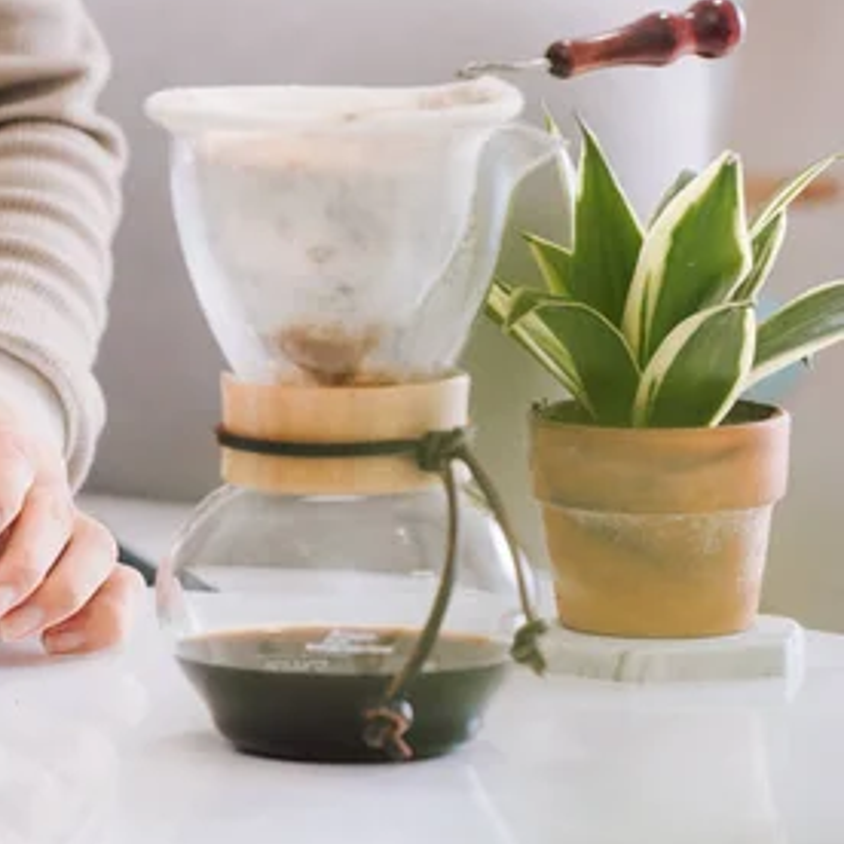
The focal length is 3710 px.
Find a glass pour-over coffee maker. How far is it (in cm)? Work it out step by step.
Position in the image: (344, 414)
Opposite edges: (344, 90), (350, 756)
Apparent size = √((350 − 344)² + (756 − 90)²) = 666 px
Actual size ≈ 20.3 cm
Distance = focal length × actual size / apparent size = 3710 × 20.3 / 666 = 113.1 cm
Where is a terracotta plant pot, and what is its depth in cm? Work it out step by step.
Position in the image: (658, 521)
Opposite edges: (545, 536), (784, 493)
Apparent size = √((784 − 545)² + (536 − 493)²) = 243 px
Actual size ≈ 8.3 cm
Distance = focal length × actual size / apparent size = 3710 × 8.3 / 243 = 126.7 cm
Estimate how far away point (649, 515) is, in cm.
126.6
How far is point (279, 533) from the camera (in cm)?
113.6
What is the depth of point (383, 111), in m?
1.112
